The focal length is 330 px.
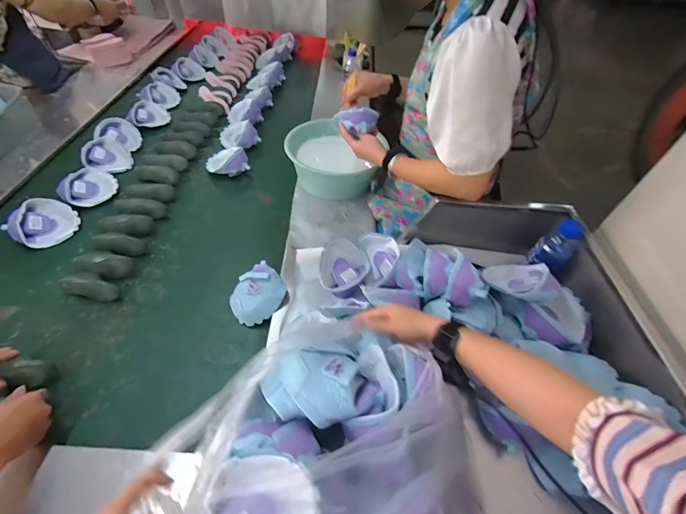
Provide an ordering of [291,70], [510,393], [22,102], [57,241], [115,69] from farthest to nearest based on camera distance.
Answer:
[291,70] → [115,69] → [22,102] → [57,241] → [510,393]

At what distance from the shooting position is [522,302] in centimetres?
66.5

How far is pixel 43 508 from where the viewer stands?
1.717 feet

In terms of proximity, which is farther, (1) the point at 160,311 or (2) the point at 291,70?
(2) the point at 291,70

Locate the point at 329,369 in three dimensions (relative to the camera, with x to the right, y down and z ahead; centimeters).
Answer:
(-1.8, 15.2, 45.1)

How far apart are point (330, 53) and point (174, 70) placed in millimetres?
827

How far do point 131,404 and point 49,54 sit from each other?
1516 mm

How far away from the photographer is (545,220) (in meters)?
0.799

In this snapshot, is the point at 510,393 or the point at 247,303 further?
the point at 247,303

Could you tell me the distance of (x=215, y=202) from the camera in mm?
1024

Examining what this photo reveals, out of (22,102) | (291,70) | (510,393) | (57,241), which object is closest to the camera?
(510,393)

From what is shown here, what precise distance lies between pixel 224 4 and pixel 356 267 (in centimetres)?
189.2

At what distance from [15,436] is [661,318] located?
3.468 ft

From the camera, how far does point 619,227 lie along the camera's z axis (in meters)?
0.694

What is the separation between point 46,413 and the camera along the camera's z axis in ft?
1.774

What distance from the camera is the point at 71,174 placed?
0.966 meters

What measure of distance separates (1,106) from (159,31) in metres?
1.038

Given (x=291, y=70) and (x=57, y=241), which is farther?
(x=291, y=70)

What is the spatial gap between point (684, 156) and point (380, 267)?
1.920 ft

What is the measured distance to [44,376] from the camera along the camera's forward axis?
2.025 feet

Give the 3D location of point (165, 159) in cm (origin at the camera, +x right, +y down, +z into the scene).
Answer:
(-56.7, -31.3, 106.9)

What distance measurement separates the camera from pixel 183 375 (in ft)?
2.254

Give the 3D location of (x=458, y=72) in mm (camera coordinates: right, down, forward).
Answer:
(209, -333, 604)
